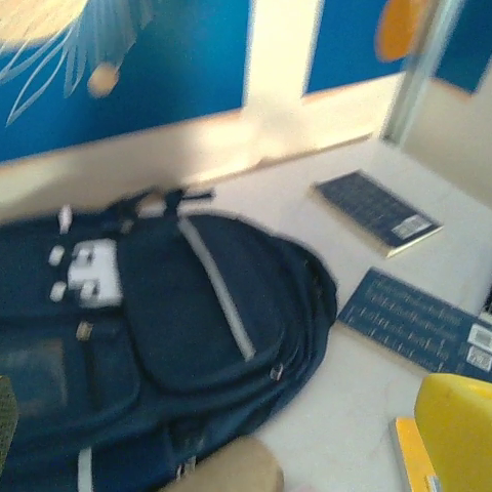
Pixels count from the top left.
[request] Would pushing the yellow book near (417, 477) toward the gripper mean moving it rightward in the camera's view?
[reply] No.
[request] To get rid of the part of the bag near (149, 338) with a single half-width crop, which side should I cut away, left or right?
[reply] Left.
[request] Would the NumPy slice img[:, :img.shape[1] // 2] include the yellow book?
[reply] No.
